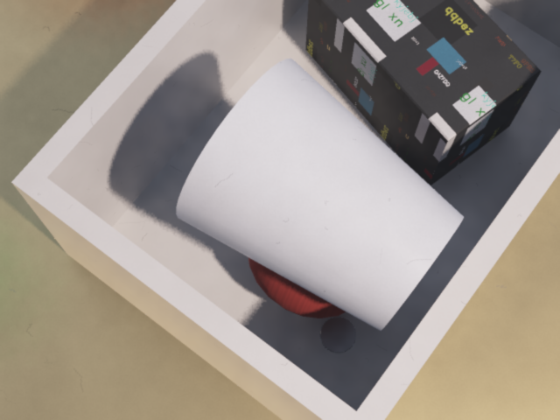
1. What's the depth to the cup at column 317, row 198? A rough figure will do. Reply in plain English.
It's 0.39 metres away.
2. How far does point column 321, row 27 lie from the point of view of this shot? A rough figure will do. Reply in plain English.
Depth: 0.54 metres.
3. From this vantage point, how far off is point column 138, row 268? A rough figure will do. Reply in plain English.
I'd say 0.42 metres.
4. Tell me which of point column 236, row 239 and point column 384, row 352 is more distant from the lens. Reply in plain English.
I'd go with point column 384, row 352.
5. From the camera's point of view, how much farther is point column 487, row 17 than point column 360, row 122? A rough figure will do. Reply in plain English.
It's 0.09 metres deeper.
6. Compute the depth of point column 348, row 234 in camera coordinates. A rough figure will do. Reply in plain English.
Approximately 0.39 metres.
